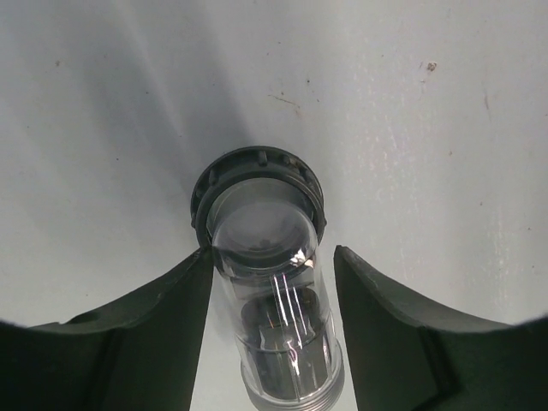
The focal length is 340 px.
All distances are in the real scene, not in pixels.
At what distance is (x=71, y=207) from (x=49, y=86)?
56 millimetres

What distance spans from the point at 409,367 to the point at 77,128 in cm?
15.4

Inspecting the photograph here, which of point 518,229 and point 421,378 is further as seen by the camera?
point 518,229

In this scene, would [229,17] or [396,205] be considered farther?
[396,205]

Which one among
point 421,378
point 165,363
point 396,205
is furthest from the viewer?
point 396,205

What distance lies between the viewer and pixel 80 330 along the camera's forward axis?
64mm

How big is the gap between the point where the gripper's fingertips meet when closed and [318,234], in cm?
2.5

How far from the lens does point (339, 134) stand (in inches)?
6.40

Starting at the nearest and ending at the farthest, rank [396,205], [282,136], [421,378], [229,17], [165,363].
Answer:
[421,378] < [165,363] < [229,17] < [282,136] < [396,205]

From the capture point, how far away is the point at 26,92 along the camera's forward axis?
5.40 inches

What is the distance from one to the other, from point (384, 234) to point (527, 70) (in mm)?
106

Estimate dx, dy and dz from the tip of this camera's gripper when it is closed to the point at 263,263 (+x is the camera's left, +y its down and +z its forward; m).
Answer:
(0.004, 0.005, -0.011)

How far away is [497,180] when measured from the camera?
18.6 cm

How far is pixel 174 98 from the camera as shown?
5.73 inches

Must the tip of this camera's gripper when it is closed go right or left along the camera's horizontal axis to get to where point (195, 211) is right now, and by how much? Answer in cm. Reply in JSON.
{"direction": "left", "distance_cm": 3.7}

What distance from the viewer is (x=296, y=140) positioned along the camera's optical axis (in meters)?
0.161

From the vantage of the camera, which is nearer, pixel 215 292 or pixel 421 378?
pixel 421 378

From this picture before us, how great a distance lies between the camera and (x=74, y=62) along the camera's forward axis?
135mm

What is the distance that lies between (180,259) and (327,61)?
4.90 inches

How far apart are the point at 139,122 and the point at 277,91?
6.3 cm

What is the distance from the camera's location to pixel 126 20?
131 millimetres

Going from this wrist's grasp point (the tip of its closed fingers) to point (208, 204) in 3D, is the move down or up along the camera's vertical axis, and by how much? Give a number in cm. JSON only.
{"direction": "up", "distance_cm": 1.9}

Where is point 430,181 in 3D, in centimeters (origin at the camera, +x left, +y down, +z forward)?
(-8.3, -1.5, 18.0)

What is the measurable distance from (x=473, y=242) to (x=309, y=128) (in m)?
0.128

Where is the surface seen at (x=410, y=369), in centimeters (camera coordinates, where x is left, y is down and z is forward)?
(-2.7, 3.2, 6.6)

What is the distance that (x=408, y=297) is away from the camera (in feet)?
0.295

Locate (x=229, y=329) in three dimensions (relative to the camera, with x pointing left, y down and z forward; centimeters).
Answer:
(3.0, 7.6, 20.9)
